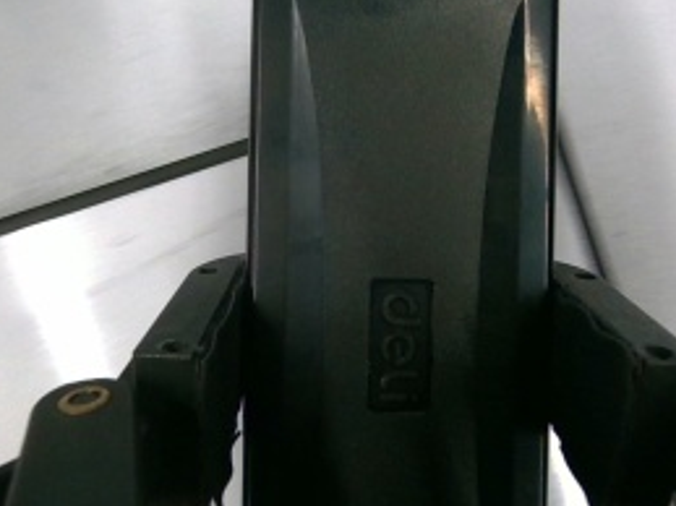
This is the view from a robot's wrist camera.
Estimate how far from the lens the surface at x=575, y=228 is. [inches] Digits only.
5
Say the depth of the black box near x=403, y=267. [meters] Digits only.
0.08
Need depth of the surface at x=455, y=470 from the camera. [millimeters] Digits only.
78
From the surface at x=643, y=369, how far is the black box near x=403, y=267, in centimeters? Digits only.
3
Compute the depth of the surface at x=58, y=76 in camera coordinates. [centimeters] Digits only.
12
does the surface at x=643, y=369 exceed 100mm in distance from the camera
No.
